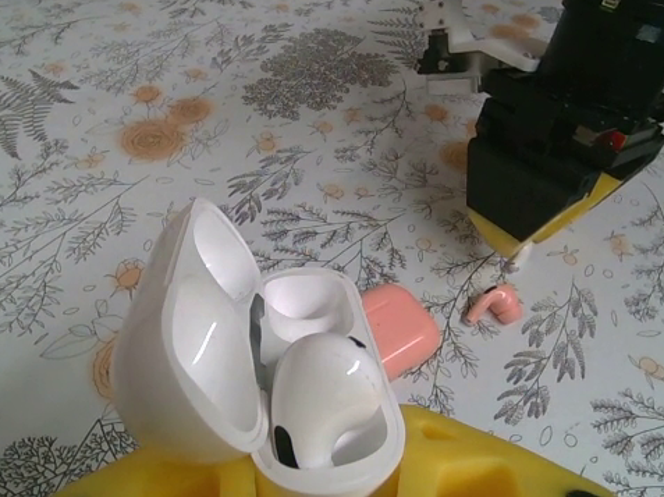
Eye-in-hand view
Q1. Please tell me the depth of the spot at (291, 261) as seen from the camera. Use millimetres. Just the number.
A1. 306

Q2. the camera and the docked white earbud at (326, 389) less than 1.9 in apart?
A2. no

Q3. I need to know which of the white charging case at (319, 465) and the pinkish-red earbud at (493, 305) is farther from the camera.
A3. pinkish-red earbud

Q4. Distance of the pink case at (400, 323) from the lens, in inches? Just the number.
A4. 10.2

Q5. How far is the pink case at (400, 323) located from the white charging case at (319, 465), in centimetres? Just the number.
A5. 19.3

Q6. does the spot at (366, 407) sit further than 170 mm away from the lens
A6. no

